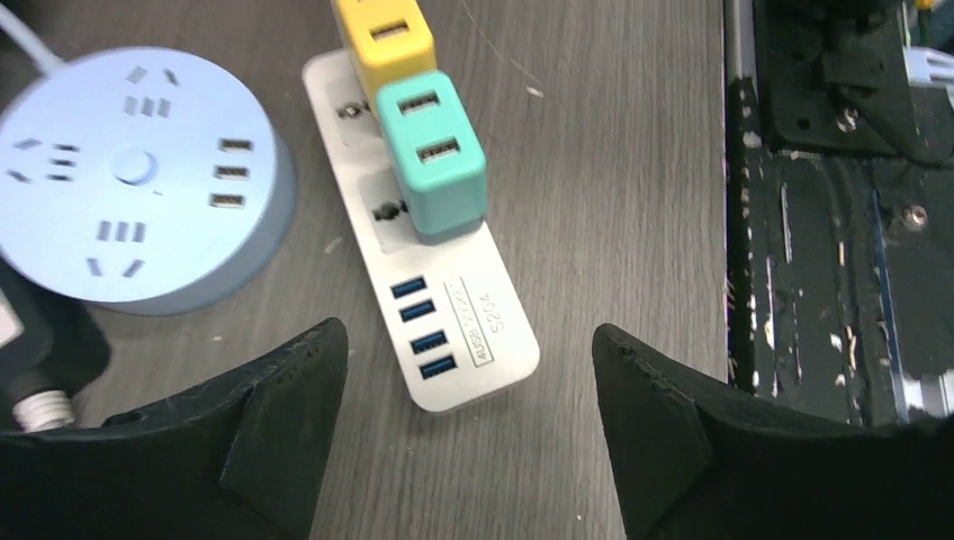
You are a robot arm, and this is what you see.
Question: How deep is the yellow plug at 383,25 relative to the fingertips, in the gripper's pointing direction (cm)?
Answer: Moving straight along its axis, the tool tip reaches the level of the yellow plug at 383,25 after 8.1 cm.

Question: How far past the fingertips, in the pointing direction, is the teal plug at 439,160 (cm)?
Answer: The axial distance from the jaws to the teal plug at 439,160 is 3.5 cm.

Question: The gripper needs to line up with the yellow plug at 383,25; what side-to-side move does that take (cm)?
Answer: The left/right gap between the gripper fingers and the yellow plug at 383,25 measures 2.8 cm left.

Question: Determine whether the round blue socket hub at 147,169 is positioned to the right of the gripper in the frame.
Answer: No.

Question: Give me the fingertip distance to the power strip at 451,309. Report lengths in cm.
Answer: The power strip at 451,309 is located 2.9 cm from the end effector's fingertips.

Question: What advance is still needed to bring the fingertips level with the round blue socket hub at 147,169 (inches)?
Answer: The remaining forward travel before the fingers are even with the round blue socket hub at 147,169 is 2.7 in.

